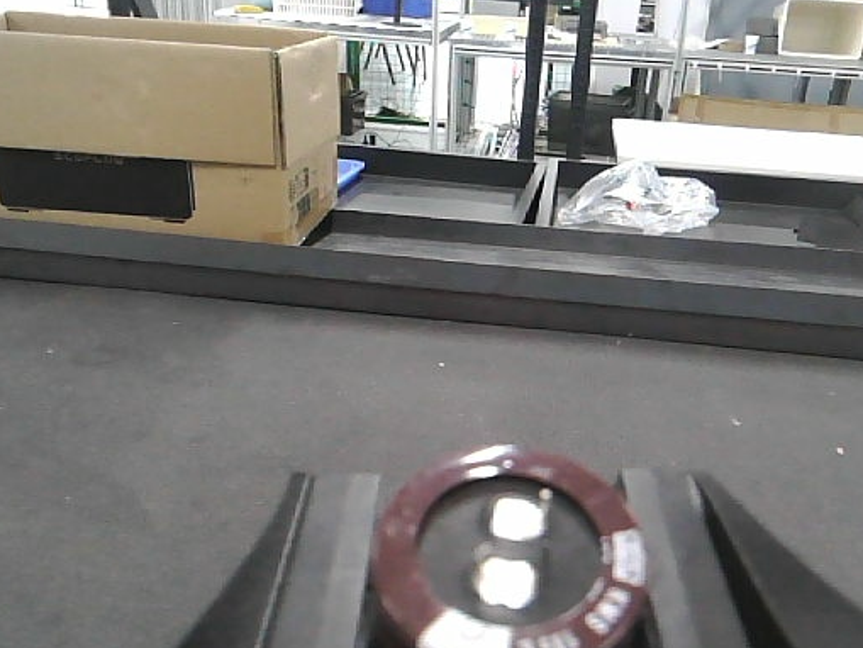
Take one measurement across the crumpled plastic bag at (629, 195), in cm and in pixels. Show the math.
True size ≈ 28.0 cm
Edge pixels: (577, 191), (716, 204)
Size in pixels = √((716 − 577)² + (204 − 191)²) = 140 px
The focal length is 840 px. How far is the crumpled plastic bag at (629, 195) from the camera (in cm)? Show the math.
Depth = focal length × true size / size in pixels = 840 × 28.0 / 140 = 168.0 cm
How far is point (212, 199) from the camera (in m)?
1.013
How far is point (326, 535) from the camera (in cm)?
9.7
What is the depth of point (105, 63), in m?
0.948
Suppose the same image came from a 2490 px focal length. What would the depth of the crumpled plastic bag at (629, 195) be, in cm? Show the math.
Depth = focal length × true size / size in pixels = 2490 × 28.0 / 140 = 498.0 cm
